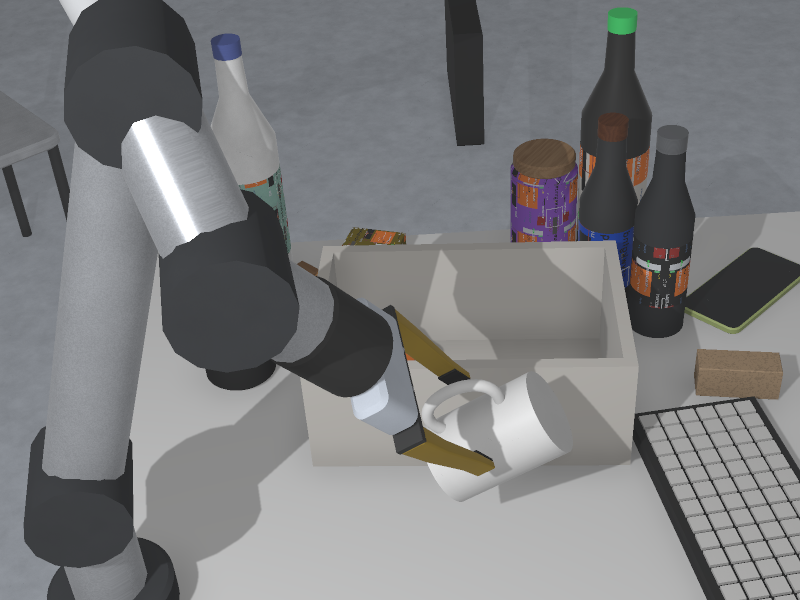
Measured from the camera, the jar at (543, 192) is one thousand two hundred fifty-two millimetres away.
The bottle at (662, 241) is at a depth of one thousand one hundred thirty-five millimetres.
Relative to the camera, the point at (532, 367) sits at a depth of nine hundred ninety-four millimetres.
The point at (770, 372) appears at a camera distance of one thousand ninety-nine millimetres.
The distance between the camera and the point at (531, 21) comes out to four thousand two hundred seventy-four millimetres.
